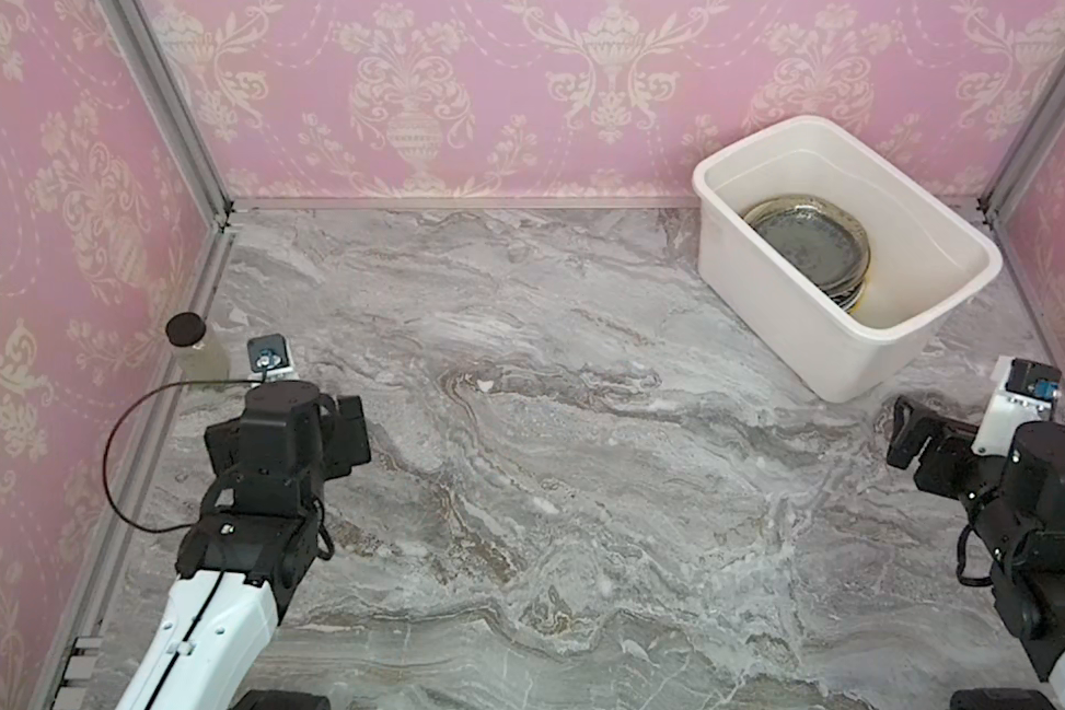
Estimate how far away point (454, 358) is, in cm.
106.8
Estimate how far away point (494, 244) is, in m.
1.192
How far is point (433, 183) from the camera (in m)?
1.256
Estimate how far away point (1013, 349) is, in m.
1.077
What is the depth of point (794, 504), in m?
0.934
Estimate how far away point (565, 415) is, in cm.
100.8
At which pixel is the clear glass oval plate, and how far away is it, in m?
(832, 248), 1.115 m
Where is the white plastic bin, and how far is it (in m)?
(923, 253), 1.011 m
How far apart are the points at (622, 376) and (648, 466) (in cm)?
12.9
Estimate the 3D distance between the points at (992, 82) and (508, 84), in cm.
66.0
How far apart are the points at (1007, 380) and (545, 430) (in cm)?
50.9
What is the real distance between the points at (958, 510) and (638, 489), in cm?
36.6
